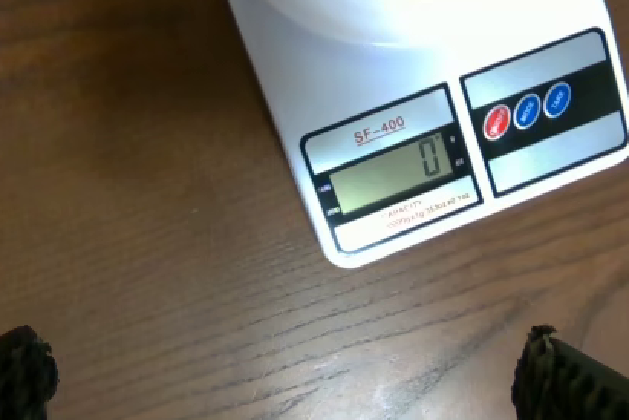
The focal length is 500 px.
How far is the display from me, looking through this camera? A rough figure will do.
By my estimate, the display is 212 millimetres from the camera.

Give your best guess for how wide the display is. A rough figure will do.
The breadth of the display is about 18 millimetres.

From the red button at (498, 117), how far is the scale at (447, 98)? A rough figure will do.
The Euclidean distance from the red button at (498, 117) to the scale at (447, 98) measures 24 millimetres.

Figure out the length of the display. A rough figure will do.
Tip to tip, the display measures about 51 millimetres.

